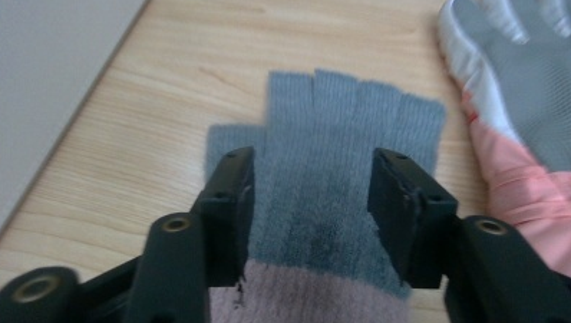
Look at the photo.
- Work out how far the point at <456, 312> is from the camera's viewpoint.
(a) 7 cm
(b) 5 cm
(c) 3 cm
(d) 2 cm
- a
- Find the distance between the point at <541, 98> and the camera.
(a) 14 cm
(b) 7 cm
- a
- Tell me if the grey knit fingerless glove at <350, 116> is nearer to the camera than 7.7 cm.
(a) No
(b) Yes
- a
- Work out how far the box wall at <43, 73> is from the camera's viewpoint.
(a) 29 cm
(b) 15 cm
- b
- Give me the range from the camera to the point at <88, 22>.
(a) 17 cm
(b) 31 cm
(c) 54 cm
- a
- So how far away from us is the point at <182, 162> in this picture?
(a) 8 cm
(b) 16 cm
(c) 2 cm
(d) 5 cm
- b
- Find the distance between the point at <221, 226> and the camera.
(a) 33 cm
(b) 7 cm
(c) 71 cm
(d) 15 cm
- b
